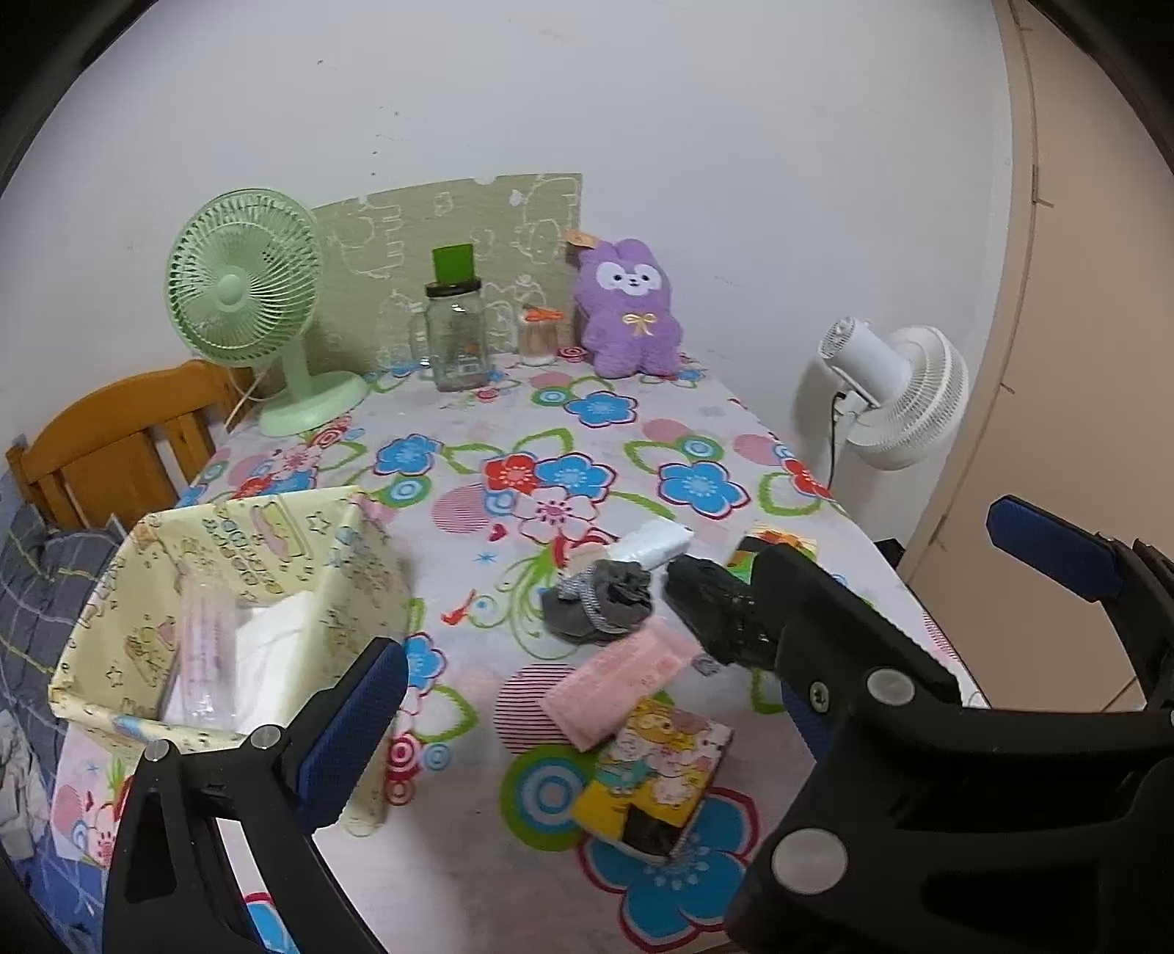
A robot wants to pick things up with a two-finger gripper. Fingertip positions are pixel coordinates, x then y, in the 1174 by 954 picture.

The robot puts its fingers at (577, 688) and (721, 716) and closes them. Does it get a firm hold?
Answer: No

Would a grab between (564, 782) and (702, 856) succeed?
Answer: Yes

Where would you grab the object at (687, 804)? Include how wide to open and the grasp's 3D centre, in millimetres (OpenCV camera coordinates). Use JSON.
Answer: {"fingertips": [[586, 753], [720, 815]], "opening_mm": 74, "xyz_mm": [29, 131, 187]}

